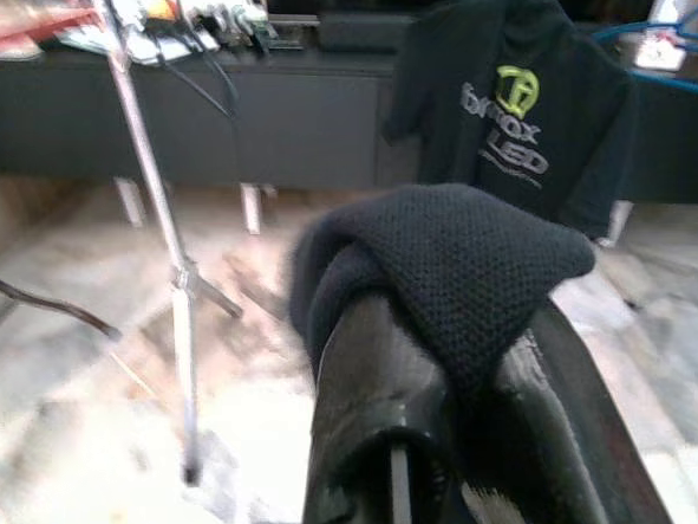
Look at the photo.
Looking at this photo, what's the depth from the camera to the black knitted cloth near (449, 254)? approximately 6.4 cm
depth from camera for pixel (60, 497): approximately 84.5 cm
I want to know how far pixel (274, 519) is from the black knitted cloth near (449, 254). approximately 88.0 cm
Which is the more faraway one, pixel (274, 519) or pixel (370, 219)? pixel (274, 519)
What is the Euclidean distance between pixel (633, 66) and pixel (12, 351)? approximately 162.3 cm
